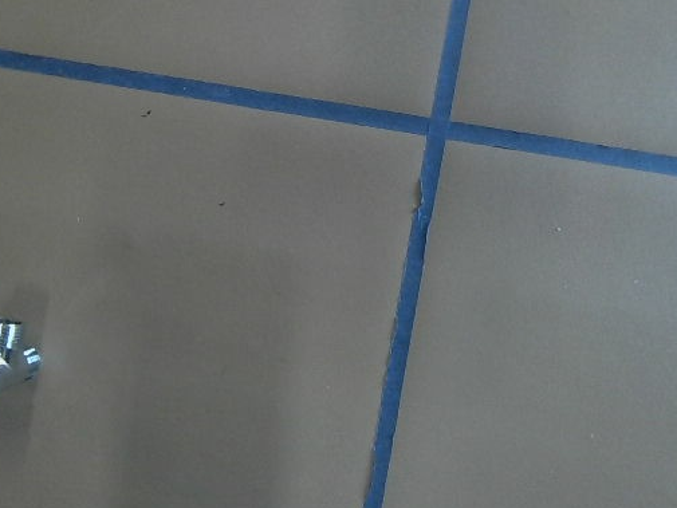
From where the picture was taken, the point at <347, 219> is about 0.34 m away.
The 3D distance between the point at <306, 107> and the point at <538, 441> comes to 0.22 m.
In the real scene, the point at <508, 115> and the point at <144, 410> are separated by 0.26 m, point to point.
Relative to the camera, the point at <144, 410> sits at a depth of 0.34 m.
The point at <601, 245> appears at a camera distance of 0.34 m.
The camera sees the point at <538, 441> at a depth of 0.34 m.
The 3D distance between the point at <601, 245> and the point at <347, 219> comes to 0.14 m.
The z-distance from the camera to the point at <508, 115> is 0.34 m.
